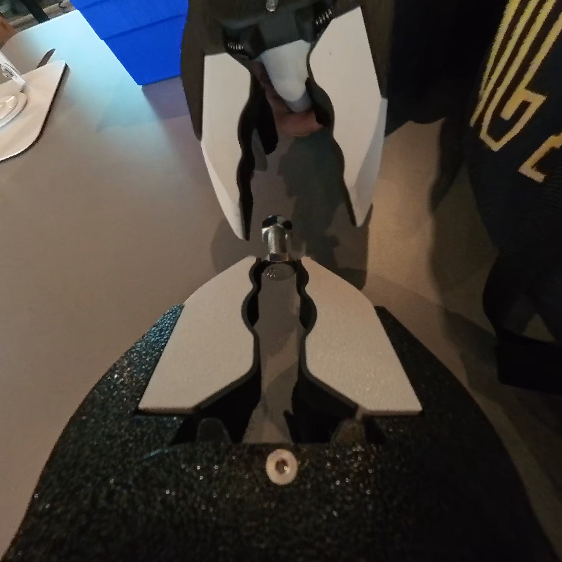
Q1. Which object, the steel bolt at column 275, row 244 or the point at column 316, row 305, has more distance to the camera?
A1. The steel bolt at column 275, row 244 is the farther one.

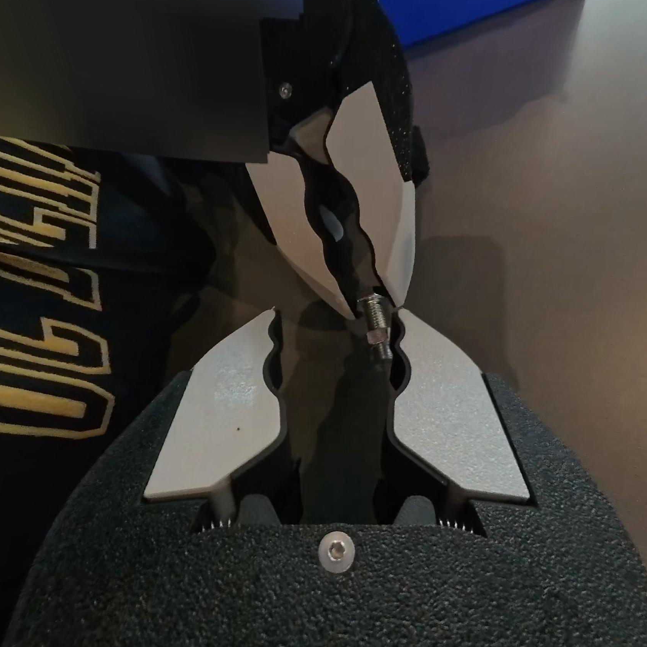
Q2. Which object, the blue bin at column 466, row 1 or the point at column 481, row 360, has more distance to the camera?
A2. The blue bin at column 466, row 1 is the farther one.

